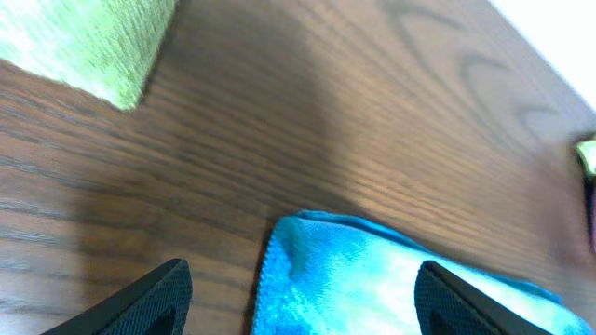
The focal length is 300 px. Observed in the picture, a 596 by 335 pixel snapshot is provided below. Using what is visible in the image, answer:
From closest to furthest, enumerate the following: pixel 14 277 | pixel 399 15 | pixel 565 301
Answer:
pixel 14 277 → pixel 399 15 → pixel 565 301

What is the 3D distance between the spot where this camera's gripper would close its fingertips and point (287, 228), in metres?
0.05

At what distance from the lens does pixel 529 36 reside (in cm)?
35.0

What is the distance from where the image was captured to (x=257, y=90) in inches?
5.88

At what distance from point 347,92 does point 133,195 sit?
0.13m

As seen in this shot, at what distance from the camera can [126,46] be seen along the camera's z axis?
0.339ft

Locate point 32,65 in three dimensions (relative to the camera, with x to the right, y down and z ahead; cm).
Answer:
(-9.0, -3.4, 10.0)

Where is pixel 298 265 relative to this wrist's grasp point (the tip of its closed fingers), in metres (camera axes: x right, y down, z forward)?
(0.000, 0.013, 0.050)

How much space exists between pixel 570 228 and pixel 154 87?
1.484ft

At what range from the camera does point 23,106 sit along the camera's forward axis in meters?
0.10

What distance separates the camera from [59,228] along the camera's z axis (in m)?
0.10

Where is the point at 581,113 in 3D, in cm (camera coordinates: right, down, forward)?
(39.4, -7.6, 42.0)

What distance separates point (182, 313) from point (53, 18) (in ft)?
0.32

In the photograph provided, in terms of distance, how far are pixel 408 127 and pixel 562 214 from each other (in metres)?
0.27

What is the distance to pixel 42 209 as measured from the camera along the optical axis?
0.10m

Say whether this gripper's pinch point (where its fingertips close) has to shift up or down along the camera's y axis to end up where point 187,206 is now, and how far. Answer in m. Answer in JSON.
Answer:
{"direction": "up", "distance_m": 0.018}

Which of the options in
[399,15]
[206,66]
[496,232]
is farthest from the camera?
[496,232]

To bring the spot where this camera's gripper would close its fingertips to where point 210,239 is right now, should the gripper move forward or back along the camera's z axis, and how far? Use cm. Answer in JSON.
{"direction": "forward", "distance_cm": 3.4}

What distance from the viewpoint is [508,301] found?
8.56 inches

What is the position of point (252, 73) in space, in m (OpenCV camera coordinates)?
(-0.023, -0.046, 0.149)

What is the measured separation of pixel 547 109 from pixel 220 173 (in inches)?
15.77

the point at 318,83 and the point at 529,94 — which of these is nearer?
the point at 318,83

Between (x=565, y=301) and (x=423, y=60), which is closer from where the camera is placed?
(x=423, y=60)

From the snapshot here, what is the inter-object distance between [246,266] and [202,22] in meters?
0.11

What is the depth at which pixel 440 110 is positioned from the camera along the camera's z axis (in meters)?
0.23

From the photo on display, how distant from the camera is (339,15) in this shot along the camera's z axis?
185 millimetres

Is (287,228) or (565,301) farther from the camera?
(565,301)
